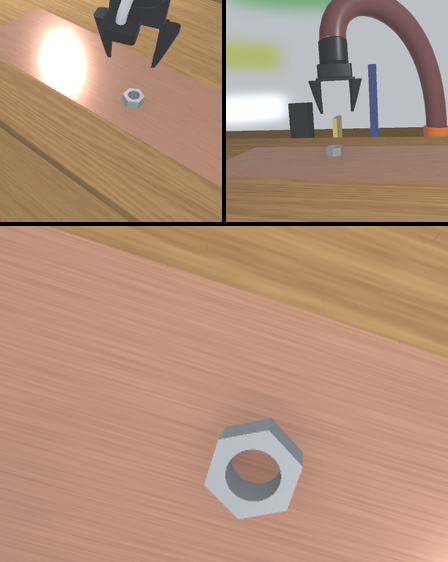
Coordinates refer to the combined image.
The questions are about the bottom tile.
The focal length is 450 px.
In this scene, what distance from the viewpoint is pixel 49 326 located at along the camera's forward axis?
21.8cm

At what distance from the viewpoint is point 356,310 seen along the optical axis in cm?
19.4

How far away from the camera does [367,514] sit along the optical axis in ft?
0.69

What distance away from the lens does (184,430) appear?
21.8 cm

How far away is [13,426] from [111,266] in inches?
3.53

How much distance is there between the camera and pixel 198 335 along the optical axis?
208mm

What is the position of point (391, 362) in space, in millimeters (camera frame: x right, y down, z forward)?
(76, -15, 195)

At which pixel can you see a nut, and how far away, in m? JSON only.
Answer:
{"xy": [247, 491], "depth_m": 0.207}

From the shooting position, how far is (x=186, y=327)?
20.8cm

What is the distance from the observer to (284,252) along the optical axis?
0.638ft

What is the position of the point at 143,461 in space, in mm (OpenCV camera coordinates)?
(-38, 33, 225)

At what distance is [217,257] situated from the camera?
200 millimetres
